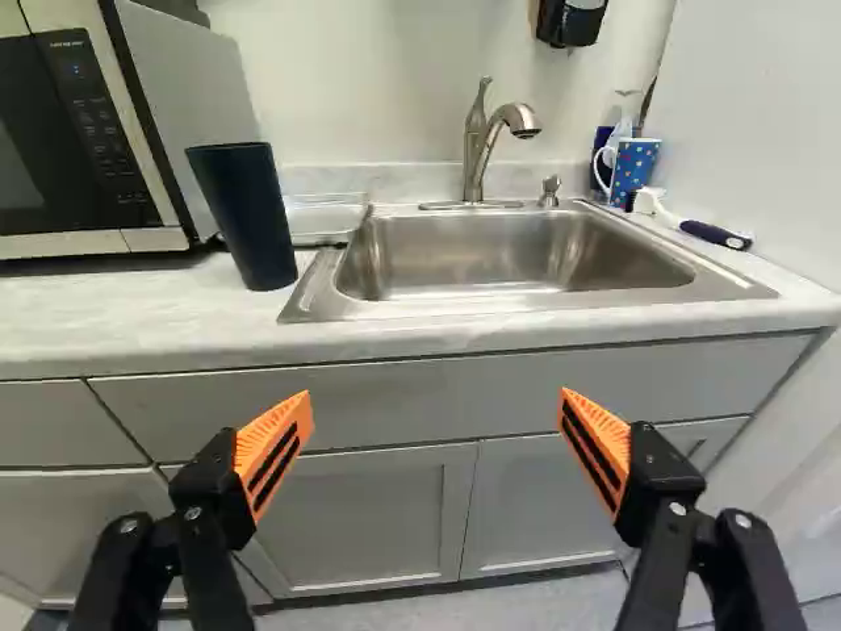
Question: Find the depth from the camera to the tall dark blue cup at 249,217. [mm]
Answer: about 366 millimeters

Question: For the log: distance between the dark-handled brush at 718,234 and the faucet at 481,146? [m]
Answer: about 0.46 meters

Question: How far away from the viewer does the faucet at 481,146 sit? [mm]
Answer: about 653 millimeters

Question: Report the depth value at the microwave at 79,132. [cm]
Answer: about 36 centimeters

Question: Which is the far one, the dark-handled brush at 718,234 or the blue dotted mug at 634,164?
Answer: the blue dotted mug

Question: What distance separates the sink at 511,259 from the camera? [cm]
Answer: about 78 centimeters

